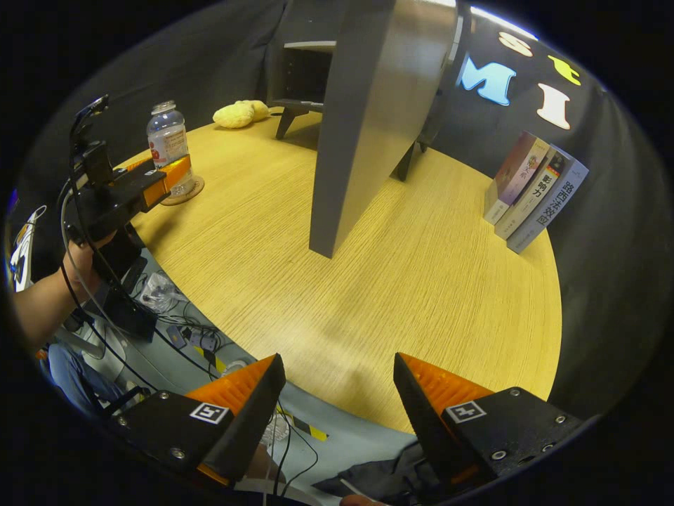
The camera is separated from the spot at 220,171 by 36.2 cm.
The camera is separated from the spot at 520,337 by 21.2 cm.
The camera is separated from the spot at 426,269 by 27.2 cm.
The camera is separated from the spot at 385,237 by 29.9 cm.
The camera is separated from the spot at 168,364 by 75.0 cm.
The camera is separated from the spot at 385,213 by 33.5 cm.
